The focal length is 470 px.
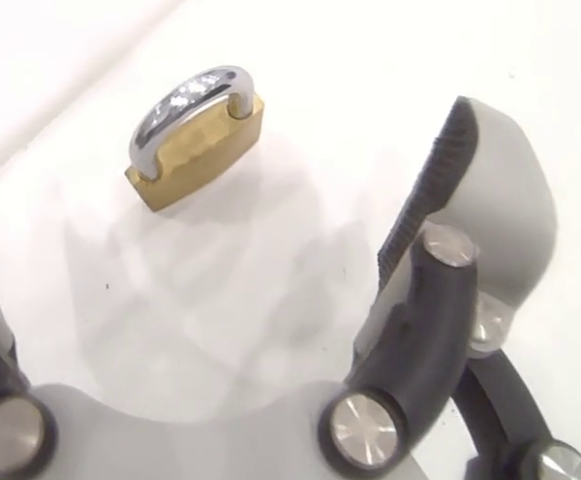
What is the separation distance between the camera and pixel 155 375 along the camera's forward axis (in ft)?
0.519

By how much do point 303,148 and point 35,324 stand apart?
0.110 meters

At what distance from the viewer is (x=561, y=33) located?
0.186 metres

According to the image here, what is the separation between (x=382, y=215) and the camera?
0.171 m

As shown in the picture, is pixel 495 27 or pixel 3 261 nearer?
pixel 3 261

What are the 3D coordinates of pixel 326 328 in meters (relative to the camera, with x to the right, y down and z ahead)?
(0.011, 0.028, 0.166)

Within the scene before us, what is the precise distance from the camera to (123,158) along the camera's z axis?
16.2 centimetres

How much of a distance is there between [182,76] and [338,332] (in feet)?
0.342

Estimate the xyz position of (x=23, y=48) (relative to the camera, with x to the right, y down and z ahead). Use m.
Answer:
(-0.104, -0.073, 0.160)

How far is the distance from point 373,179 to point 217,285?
0.215 feet

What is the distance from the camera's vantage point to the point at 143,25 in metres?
0.167

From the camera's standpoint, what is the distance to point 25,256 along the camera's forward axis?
0.508 feet

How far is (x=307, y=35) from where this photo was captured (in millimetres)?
175

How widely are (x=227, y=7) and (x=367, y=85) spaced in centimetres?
6.4

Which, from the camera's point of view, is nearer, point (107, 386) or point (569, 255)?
point (107, 386)

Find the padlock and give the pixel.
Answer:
(196,148)

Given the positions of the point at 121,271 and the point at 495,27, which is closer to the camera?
the point at 121,271

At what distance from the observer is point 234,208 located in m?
0.166
